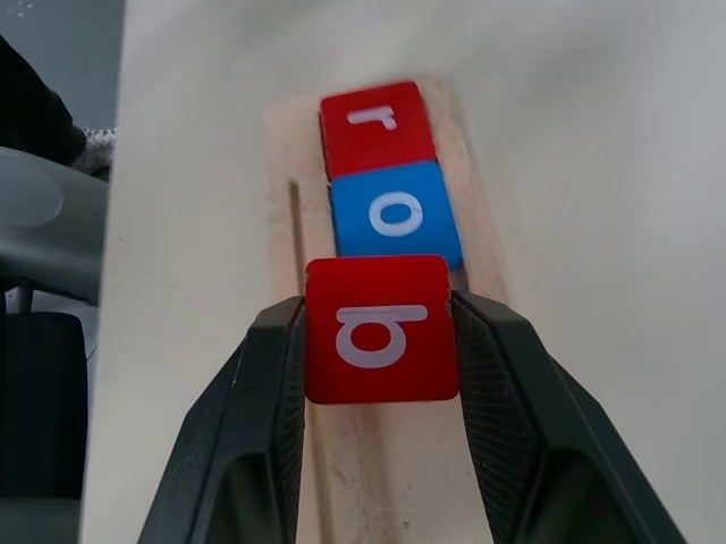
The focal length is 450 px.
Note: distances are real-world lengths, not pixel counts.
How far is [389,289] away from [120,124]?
135 millimetres

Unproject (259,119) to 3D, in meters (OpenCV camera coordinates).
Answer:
(-0.034, -0.055, 0.159)

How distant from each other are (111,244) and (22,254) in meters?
0.240

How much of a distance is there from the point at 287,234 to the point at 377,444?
0.215 feet

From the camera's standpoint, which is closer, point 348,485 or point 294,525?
point 294,525

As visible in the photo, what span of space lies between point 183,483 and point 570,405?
2.05 inches

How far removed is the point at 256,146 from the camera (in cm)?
15.4

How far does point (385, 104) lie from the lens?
142 mm

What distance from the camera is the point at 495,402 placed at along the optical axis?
2.78 inches

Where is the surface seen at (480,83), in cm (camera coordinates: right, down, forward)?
(4.3, -6.5, 15.2)

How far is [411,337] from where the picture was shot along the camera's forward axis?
9.7 centimetres

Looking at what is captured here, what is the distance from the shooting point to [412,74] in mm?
159

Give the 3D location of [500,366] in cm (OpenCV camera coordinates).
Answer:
(2.2, 1.5, 6.9)

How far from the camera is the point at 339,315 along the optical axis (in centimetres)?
9.9

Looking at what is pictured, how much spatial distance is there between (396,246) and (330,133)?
46 mm

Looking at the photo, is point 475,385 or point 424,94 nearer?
point 475,385

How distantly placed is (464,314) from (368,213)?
4.9 cm

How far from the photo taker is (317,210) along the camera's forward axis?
137 mm

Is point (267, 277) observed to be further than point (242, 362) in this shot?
Yes

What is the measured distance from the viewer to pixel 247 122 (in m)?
0.160

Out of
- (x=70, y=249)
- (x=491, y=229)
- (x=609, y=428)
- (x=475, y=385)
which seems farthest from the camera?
(x=70, y=249)

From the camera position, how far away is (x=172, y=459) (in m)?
0.058

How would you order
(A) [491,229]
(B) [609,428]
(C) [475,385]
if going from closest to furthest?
(B) [609,428] → (C) [475,385] → (A) [491,229]
